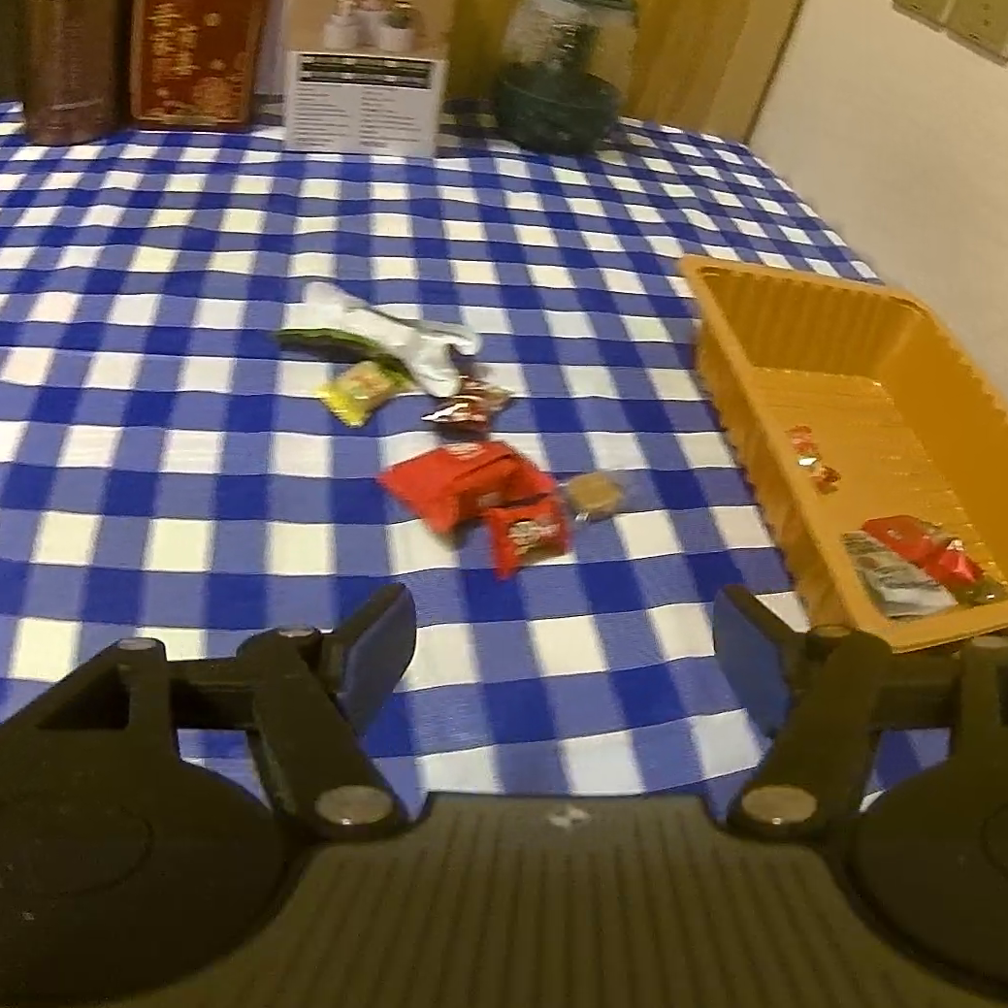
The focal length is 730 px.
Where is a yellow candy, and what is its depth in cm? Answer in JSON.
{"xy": [361, 388], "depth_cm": 36.8}
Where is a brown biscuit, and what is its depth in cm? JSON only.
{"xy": [597, 495], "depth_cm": 35.0}
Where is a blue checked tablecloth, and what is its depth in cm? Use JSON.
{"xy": [102, 409], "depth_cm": 31.7}
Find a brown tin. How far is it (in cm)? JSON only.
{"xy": [75, 31], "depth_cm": 43.1}
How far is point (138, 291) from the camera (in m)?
0.39
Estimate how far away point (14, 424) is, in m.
0.29
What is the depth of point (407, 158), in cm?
58.9
